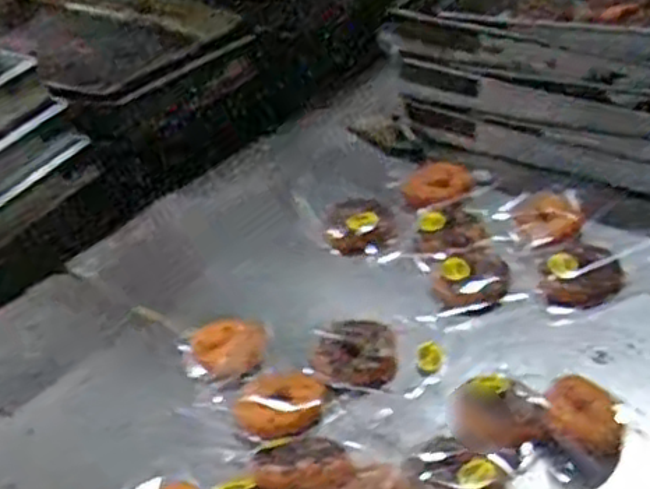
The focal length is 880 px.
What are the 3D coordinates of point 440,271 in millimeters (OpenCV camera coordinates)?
(144, 35, 1084)

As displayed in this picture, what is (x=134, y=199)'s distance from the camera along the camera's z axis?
1.523 m

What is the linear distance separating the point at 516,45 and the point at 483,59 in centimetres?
6.5

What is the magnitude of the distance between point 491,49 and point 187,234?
1.710ft

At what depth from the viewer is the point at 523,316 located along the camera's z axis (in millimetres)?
1008

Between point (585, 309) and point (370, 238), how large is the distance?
11.77 inches

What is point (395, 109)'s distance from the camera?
4.331 feet

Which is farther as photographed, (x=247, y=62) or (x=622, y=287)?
(x=247, y=62)

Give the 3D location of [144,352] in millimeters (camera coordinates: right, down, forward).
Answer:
(-211, 130, 1053)

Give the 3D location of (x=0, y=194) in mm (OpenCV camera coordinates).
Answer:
(-500, -71, 1448)

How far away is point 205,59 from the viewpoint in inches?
59.20

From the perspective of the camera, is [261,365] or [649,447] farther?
[261,365]

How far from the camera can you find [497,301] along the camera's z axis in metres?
1.053

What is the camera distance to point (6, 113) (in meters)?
1.407

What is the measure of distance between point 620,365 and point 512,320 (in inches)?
5.35

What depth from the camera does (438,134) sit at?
1.285m

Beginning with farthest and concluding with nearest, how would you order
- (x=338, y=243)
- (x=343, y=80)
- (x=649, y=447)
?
(x=343, y=80) > (x=338, y=243) > (x=649, y=447)

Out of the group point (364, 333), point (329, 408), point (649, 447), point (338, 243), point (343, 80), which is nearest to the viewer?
point (649, 447)

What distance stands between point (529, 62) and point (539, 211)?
7.49 inches

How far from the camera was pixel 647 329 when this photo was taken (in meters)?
0.963

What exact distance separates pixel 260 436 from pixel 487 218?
0.441 m

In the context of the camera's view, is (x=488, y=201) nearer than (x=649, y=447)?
No

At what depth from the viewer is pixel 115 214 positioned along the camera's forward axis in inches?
59.94
